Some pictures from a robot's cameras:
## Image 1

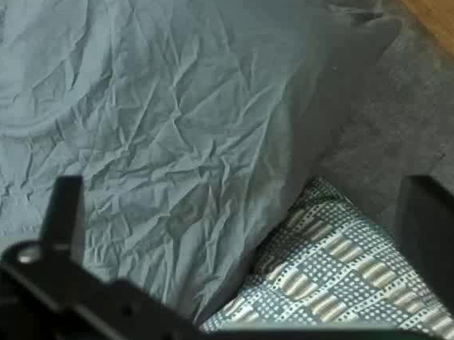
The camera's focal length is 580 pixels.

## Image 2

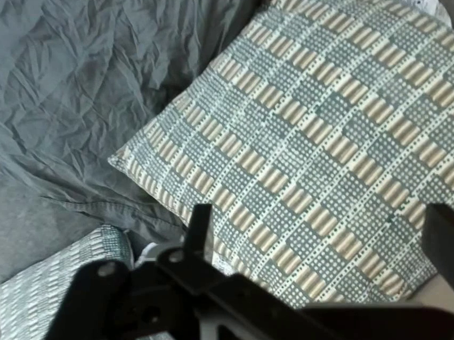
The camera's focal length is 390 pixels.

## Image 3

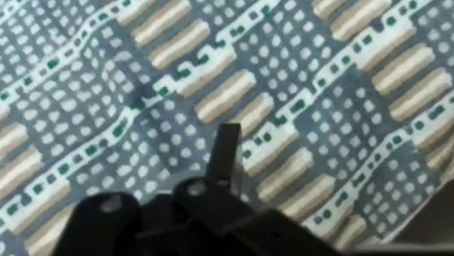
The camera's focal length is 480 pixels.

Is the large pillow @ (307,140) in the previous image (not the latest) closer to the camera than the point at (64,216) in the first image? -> nope
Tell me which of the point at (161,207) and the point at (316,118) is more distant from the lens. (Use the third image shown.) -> the point at (316,118)
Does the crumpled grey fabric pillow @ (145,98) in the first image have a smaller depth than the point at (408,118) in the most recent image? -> nope
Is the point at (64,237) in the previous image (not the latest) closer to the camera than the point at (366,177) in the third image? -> nope
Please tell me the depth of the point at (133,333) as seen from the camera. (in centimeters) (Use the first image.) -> around 8.7 cm
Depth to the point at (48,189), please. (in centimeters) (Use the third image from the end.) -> around 62.3 cm
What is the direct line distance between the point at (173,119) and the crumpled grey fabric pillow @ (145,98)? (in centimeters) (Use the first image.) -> around 3.6 cm
